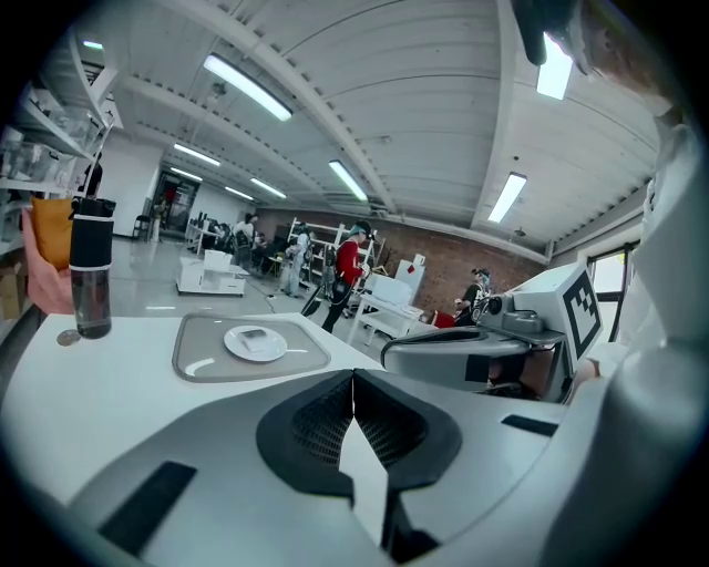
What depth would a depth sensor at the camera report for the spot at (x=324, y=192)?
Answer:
4.50m
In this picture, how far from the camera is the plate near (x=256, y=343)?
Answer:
0.36m
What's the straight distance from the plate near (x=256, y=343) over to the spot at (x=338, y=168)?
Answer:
3.29m
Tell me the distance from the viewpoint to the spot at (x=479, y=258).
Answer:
3.49m
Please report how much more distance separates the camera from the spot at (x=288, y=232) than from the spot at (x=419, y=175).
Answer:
2.36m
